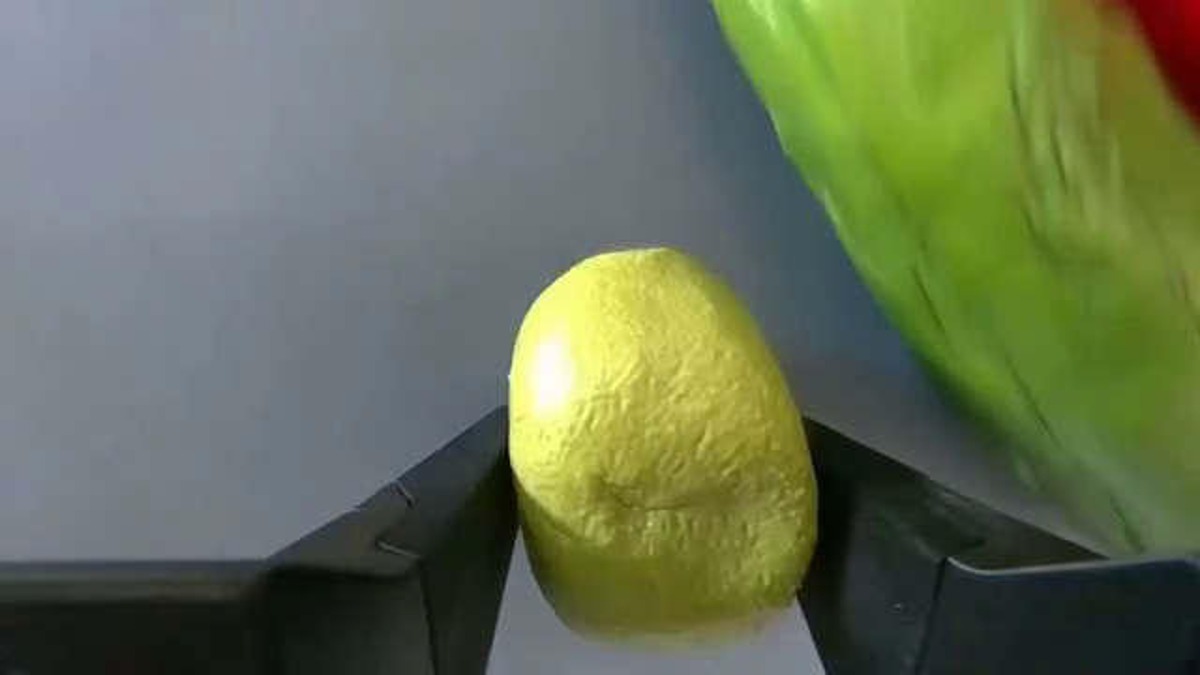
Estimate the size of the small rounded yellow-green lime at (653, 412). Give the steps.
Real size ≈ 5.4 cm
Edges: (628, 250), (689, 639)
Apparent size = √((689 − 628)² + (639 − 250)²) = 394 px
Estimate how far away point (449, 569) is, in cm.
6.6
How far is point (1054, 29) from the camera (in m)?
0.076
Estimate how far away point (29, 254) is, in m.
0.105
